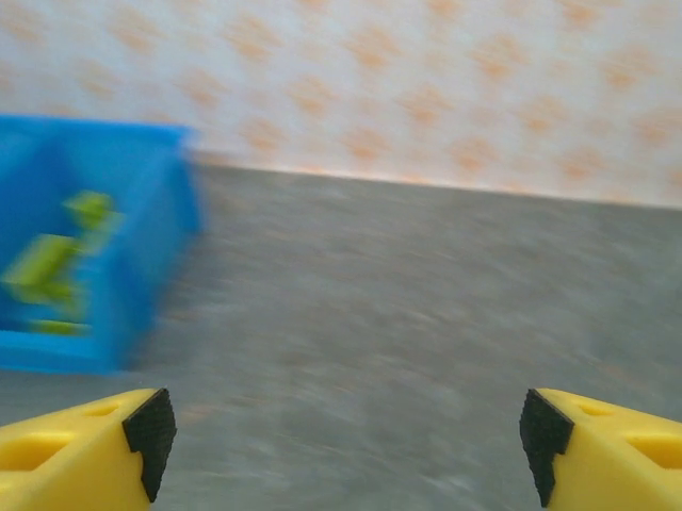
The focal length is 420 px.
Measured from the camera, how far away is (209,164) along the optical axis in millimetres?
581

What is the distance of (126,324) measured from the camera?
1.135ft

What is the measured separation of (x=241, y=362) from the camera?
0.36m

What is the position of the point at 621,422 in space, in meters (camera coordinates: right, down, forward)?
(0.049, 0.030, 0.073)

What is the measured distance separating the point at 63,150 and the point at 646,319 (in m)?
0.63

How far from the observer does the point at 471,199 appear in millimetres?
545

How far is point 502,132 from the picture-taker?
0.53m

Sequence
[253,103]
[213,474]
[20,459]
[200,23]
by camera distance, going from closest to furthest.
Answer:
[20,459] < [213,474] < [200,23] < [253,103]

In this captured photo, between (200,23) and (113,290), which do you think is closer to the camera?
(113,290)

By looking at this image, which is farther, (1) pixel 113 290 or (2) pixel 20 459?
(1) pixel 113 290

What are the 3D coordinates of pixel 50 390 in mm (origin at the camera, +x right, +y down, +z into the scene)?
(-242, 114, 339)

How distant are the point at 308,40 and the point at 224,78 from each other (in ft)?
0.39

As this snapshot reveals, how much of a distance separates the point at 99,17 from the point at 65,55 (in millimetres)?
79

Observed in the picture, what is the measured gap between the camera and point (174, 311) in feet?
1.31

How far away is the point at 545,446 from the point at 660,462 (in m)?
0.02

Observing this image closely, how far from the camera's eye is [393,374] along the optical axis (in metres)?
0.36

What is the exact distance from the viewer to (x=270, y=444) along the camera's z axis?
1.036 feet

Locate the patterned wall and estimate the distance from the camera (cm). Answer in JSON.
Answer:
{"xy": [426, 85], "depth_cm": 49.8}
